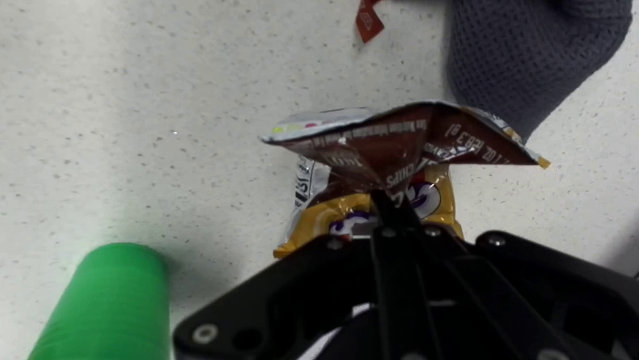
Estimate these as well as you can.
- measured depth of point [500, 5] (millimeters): 198
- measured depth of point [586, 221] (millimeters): 352
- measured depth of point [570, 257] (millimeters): 114
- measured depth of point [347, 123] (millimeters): 136
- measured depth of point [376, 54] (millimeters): 220
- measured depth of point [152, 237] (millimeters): 260
